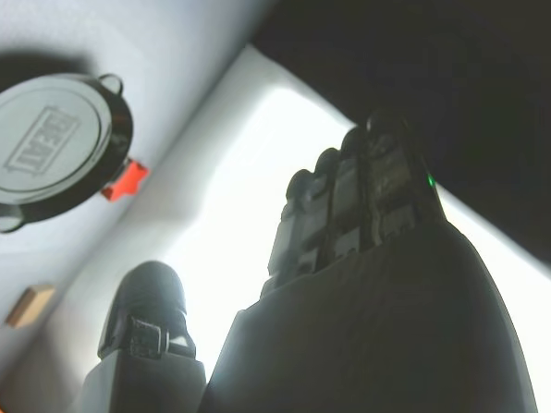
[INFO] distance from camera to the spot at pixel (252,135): 475 millimetres
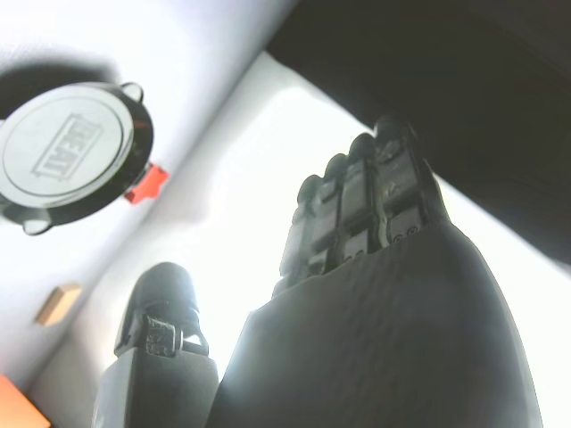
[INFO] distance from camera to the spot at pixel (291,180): 467 millimetres
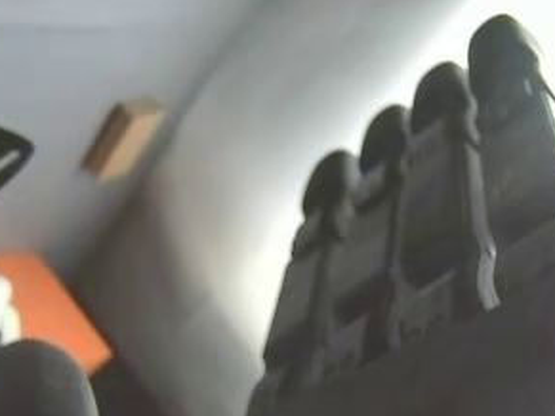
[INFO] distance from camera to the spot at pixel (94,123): 412 millimetres
